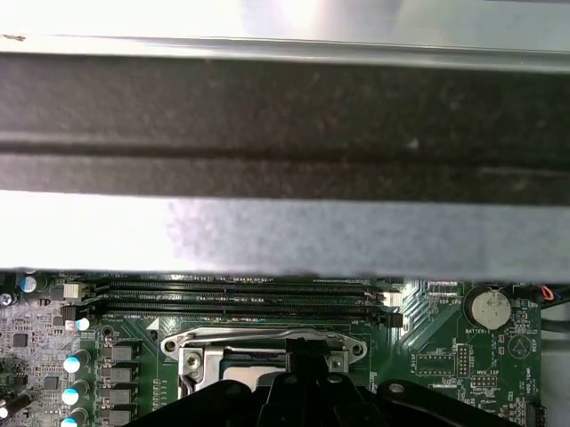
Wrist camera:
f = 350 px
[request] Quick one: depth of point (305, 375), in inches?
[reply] 4.3
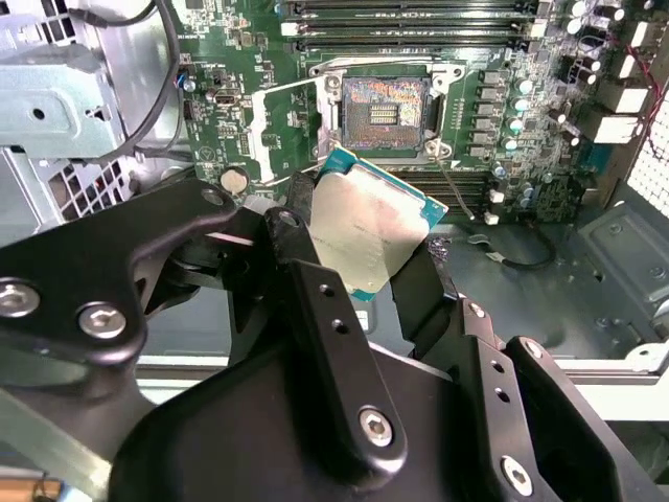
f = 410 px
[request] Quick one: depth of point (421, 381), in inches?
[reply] 3.4
